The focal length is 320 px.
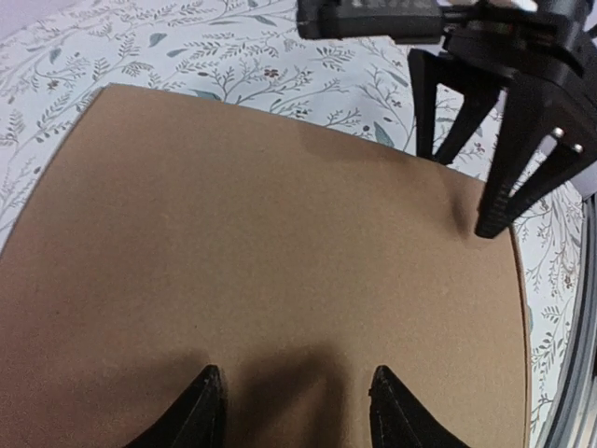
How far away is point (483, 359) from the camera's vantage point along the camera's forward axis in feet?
0.383

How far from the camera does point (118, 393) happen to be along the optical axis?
84 mm

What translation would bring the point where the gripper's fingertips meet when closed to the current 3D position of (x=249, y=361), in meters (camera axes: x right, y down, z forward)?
(-0.016, -0.004, 0.008)

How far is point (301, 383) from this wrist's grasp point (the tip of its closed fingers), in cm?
0.9

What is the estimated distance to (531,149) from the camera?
96mm

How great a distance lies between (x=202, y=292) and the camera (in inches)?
4.29

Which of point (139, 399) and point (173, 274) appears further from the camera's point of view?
point (173, 274)

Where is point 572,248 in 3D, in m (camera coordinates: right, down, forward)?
(0.311, 0.034, 0.264)

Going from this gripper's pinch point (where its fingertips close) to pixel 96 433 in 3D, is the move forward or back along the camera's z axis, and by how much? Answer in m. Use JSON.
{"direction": "back", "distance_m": 0.018}

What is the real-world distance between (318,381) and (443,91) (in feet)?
1.175

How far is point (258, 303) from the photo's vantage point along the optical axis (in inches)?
4.39

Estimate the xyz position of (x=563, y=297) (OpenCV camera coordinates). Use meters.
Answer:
(0.261, 0.076, 0.227)

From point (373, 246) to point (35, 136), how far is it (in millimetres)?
263

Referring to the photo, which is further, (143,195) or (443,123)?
(443,123)

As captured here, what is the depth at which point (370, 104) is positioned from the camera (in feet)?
0.936

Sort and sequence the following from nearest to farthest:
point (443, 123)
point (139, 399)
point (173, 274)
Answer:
1. point (139, 399)
2. point (173, 274)
3. point (443, 123)

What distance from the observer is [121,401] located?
0.083 metres

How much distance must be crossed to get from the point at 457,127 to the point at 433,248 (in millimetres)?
88

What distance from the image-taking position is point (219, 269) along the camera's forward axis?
0.377ft

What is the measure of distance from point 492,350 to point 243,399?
112 millimetres

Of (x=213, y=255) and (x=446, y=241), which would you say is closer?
(x=213, y=255)

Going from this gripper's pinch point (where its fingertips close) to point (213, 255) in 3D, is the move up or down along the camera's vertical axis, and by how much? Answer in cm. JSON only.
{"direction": "up", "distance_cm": 3.9}

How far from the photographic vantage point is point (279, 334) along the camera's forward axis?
10.7 cm

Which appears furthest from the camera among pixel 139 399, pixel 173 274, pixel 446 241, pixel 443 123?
pixel 443 123

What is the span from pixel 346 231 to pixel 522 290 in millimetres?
108

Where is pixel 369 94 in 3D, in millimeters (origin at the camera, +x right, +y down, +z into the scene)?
(73, -123, 293)
